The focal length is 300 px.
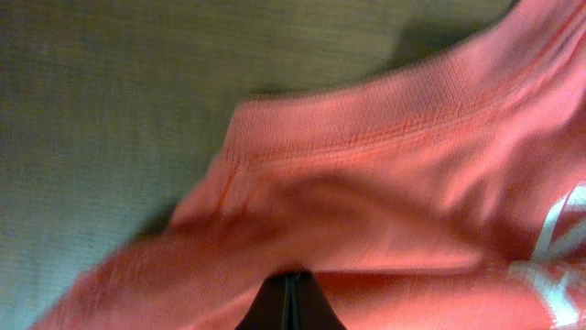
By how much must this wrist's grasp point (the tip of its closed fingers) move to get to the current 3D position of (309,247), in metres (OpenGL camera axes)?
(0.006, 0.006, -0.007)

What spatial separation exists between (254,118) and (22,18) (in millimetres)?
85

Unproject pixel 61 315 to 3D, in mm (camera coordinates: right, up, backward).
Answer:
(-86, -56, -109)

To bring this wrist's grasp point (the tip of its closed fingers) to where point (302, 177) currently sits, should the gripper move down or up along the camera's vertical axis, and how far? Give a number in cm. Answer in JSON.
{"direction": "up", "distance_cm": 3.0}

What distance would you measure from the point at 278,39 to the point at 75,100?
0.074 metres

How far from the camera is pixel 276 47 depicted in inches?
3.99

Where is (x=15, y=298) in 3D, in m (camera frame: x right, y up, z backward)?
(-0.104, -0.050, -0.110)

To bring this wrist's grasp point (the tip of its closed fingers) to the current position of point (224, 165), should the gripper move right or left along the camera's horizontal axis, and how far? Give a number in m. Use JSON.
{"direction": "left", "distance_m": 0.023}

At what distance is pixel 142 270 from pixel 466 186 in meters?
0.120

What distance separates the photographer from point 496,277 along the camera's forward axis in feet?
0.355

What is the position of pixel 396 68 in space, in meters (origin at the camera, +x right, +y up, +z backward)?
(0.035, 0.034, -0.102)

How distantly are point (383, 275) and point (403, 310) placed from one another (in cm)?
1.5

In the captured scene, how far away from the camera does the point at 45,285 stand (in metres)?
0.110

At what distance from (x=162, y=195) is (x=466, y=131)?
110mm

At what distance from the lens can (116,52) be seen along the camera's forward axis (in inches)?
3.98

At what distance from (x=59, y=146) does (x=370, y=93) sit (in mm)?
111

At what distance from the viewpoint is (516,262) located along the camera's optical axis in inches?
4.31

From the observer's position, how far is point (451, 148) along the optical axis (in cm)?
10.4

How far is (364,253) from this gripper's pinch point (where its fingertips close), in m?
0.027

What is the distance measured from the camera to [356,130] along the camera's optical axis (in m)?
0.103

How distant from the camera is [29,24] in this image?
10.0 centimetres

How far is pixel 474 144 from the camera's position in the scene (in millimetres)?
104
